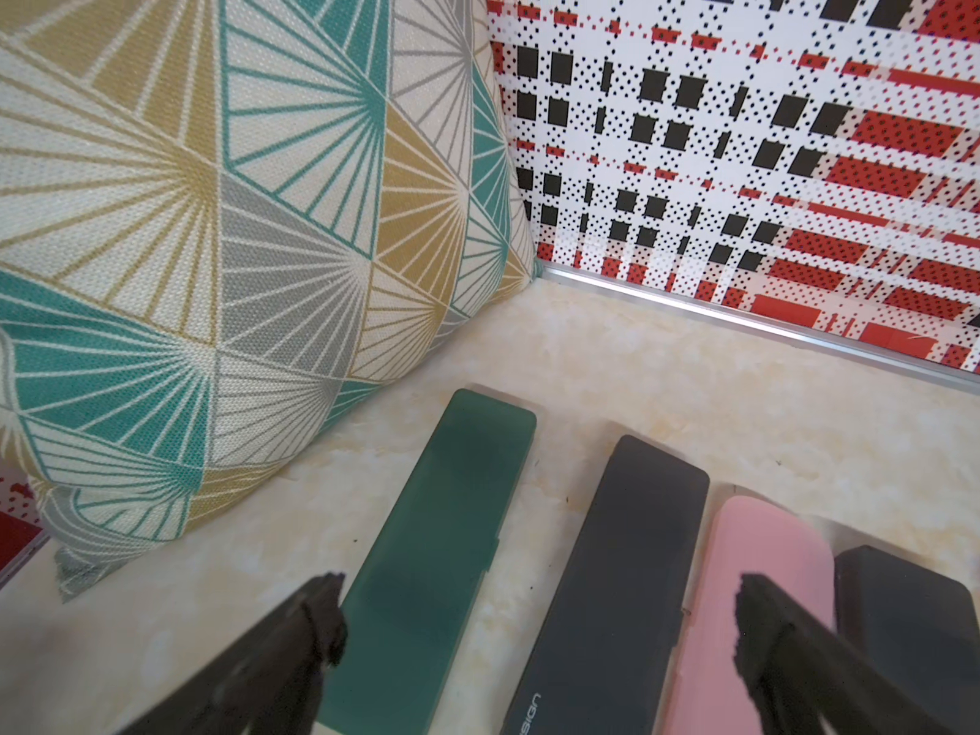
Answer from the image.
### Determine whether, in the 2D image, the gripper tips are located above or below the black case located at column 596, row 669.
The gripper tips appear above the black case located at column 596, row 669 in the 2D image.

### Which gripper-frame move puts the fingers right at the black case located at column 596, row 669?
About 0.033 m to the right, 0.148 m down and 0.065 m forward.

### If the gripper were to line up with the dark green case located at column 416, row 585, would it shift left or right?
Left, as far as I can tell.

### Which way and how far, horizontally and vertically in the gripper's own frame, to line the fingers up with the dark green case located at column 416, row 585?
The sideways and vertical offset from the gripper's axis to the dark green case located at column 416, row 585 is 0.069 m to the left and 0.129 m down.

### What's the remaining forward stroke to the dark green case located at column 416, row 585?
The dark green case located at column 416, row 585 is 0.098 m ahead.

